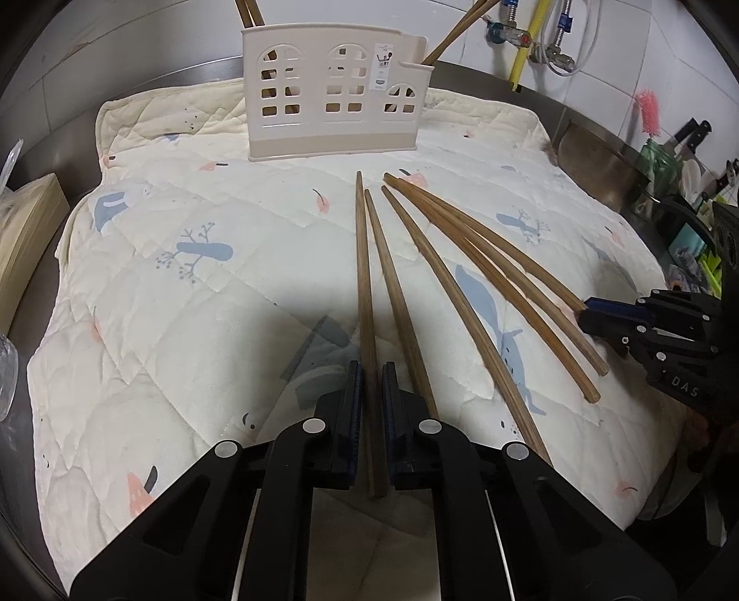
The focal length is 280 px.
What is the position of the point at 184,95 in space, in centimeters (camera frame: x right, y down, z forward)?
(-21.7, -23.5, 20.9)

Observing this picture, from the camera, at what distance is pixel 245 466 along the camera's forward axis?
0.064 metres

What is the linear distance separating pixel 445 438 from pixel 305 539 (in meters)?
0.047

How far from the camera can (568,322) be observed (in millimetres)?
153

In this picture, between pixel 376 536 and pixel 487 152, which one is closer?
pixel 376 536

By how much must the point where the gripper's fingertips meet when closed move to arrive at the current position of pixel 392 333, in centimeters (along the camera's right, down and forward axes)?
(1.1, -1.7, 1.2)

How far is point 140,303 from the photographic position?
0.131 meters

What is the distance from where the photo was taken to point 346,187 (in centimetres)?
22.7

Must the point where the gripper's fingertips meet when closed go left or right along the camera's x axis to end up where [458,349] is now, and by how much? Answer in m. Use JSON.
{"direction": "right", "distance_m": 0.045}

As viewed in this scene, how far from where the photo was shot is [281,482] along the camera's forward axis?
0.181 ft

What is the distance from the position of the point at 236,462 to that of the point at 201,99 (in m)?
0.358

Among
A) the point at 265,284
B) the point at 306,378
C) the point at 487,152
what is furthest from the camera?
the point at 487,152

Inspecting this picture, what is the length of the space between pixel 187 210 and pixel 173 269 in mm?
70

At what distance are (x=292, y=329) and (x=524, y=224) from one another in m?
0.216

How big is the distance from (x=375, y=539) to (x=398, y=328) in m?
0.102

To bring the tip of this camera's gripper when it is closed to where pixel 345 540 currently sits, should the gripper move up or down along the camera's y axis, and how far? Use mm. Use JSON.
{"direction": "down", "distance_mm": 58}

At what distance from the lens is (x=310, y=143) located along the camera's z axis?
0.253m

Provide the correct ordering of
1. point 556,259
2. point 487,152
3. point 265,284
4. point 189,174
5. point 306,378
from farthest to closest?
point 487,152, point 189,174, point 556,259, point 265,284, point 306,378

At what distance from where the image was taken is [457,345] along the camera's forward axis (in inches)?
5.60

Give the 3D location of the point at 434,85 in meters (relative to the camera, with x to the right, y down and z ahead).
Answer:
(0.095, -0.325, 0.337)

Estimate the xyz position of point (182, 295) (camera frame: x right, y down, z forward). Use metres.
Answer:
(-0.111, -0.002, 0.140)

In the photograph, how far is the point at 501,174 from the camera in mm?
294

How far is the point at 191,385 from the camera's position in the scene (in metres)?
0.110

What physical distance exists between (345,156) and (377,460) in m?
0.272

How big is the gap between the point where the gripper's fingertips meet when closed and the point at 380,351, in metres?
0.012

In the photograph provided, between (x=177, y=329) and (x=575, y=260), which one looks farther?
(x=575, y=260)
